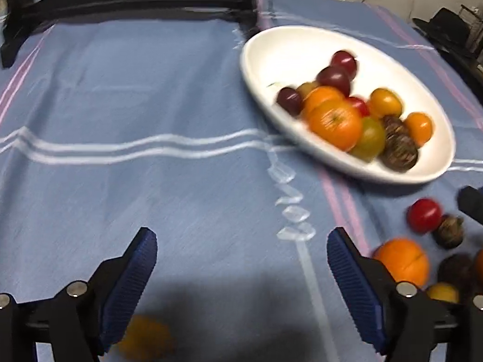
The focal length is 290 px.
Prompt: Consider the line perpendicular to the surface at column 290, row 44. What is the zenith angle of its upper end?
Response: 36°

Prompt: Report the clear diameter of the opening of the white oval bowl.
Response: 24.6 cm

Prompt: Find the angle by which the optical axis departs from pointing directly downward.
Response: 36°

